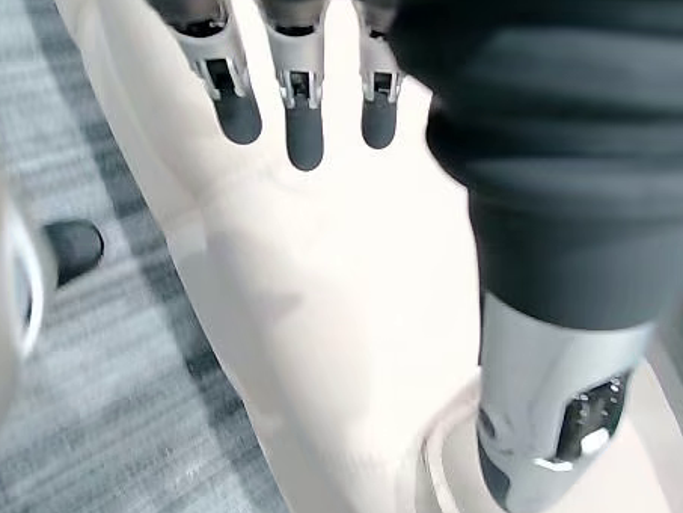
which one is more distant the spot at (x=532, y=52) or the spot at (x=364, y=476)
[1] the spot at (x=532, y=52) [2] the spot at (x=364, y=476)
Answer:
[2] the spot at (x=364, y=476)
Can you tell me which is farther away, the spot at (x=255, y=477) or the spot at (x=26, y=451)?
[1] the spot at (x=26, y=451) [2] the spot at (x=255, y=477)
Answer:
[2] the spot at (x=255, y=477)
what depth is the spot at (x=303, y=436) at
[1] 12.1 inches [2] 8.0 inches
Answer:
[1] 12.1 inches
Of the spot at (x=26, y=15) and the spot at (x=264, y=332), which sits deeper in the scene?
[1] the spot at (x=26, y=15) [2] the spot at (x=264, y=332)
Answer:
[1] the spot at (x=26, y=15)
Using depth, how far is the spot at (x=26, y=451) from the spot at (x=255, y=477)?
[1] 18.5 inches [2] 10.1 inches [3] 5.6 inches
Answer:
[2] 10.1 inches
